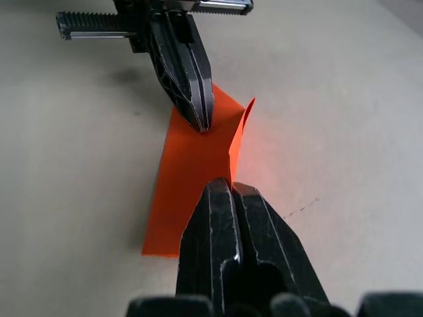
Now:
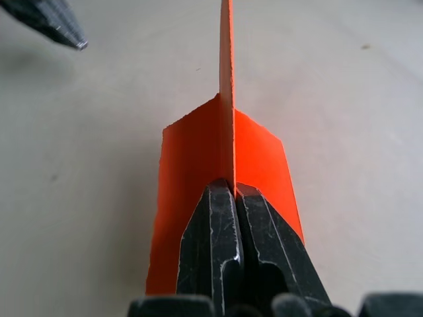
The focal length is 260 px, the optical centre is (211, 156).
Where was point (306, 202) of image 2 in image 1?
[367, 208]
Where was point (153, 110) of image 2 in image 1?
[239, 90]
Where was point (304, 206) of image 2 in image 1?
[365, 210]
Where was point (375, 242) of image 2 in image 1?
out of view
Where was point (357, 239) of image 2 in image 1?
[414, 256]
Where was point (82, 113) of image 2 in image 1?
hidden
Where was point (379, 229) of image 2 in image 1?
out of view
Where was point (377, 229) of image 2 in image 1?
out of view
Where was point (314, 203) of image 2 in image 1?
[374, 211]
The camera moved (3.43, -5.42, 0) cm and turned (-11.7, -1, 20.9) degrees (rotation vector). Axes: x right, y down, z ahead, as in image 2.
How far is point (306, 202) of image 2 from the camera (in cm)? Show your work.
In image 1: (367, 208)
Lens distortion: small
Corrected for the turn = (367, 208) rotated by (11.7, 1, -20.9) degrees = (372, 95)
Disparity in y = 95 - 202 = -107 px
Pixels from centre = 95 - 156 = -61 px
Depth = (focal length * move down - pixels from centre * move ahead) / disparity = (260 * (-5.42) - (-61) * 0) / (-107) = (-1409.2 - 0) / (-107) = -1409.2 / (-107) = 13.2 cm
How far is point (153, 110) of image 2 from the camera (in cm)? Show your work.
In image 1: (239, 90)
Lens distortion: small
Corrected for the turn = (239, 90) rotated by (11.7, 1, -20.9) degrees = (208, 23)
Disparity in y = 23 - 110 = -87 px
Pixels from centre = 23 - 156 = -133 px
Depth = (focal length * move down - pixels from centre * move ahead) / disparity = (260 * (-5.42) - (-133) * 0) / (-87) = (-1409.2 - 0) / (-87) = -1409.2 / (-87) = 16.2 cm
